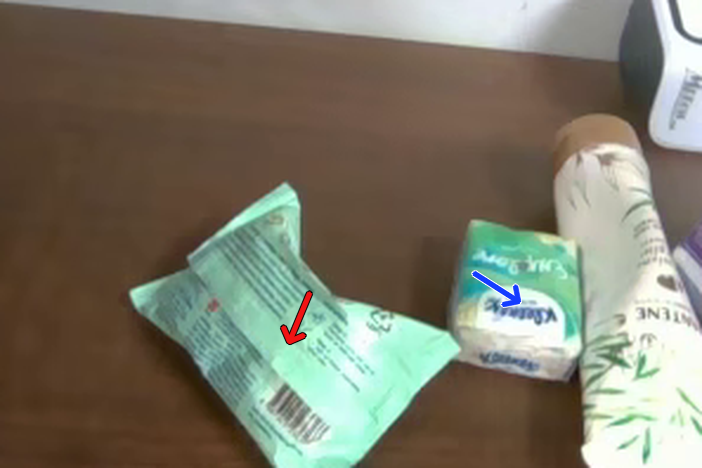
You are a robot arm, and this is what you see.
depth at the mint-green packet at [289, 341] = 279 millimeters.
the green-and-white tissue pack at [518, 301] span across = 53 millimeters.
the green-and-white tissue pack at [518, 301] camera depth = 324 millimeters.
